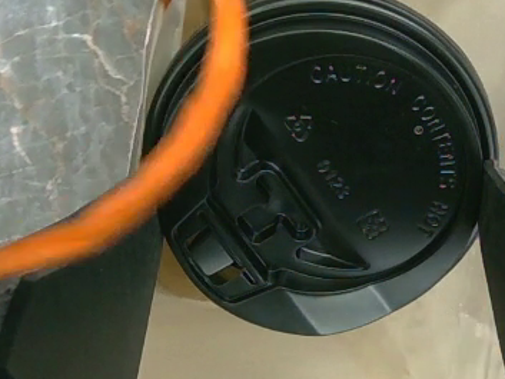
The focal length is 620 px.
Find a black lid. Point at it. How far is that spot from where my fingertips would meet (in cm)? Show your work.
Where the fingertips would meet: at (322, 180), depth ≈ 15.0 cm
Black lid: at (316, 223), depth ≈ 14.5 cm
Ahead = object depth − fingertip depth = 14.5 − 15.0 = -0.5 cm
Right of the fingertips ≈ -0.1 cm
Down from the fingertips ≈ 1.0 cm
Distance = √(ahead² + right² + down²) = √((-0.5)² + (-0.1)² + 1.0²) = 1.1 cm
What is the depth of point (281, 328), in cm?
15.3
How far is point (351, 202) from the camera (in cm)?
14.5
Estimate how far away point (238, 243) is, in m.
0.15
